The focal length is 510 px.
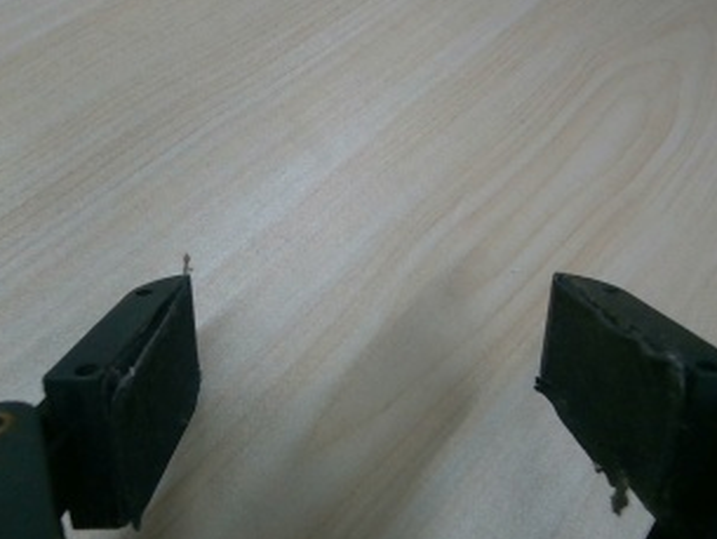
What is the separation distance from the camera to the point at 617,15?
185 millimetres

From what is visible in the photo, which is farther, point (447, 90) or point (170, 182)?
point (447, 90)

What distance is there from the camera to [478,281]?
131mm

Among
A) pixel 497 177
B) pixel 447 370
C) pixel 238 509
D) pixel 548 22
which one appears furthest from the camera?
pixel 548 22

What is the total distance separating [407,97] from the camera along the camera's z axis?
149mm

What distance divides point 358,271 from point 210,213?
39 mm

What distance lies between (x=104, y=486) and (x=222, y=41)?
0.401ft

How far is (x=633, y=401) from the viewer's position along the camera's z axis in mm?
75

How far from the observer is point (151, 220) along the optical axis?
11.8 centimetres

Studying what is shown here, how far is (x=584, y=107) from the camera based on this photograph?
6.43 inches

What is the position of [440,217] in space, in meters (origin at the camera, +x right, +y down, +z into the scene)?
(0.021, -0.014, 0.136)

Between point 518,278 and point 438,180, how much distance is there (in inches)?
1.33

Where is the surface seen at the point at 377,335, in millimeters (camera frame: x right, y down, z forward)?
(4, 15, 120)

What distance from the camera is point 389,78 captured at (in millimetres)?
150

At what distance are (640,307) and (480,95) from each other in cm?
9.4

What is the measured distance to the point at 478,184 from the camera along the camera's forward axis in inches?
5.62

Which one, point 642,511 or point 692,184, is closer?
point 642,511

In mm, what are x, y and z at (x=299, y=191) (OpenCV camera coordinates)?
(-15, -20, 129)

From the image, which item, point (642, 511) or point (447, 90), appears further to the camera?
point (447, 90)

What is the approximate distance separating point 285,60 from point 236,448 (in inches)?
4.13

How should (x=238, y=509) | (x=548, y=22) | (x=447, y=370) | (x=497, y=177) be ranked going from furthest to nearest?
(x=548, y=22) > (x=497, y=177) > (x=447, y=370) > (x=238, y=509)

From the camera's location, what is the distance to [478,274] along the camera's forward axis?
0.432 feet

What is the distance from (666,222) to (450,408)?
0.090 meters
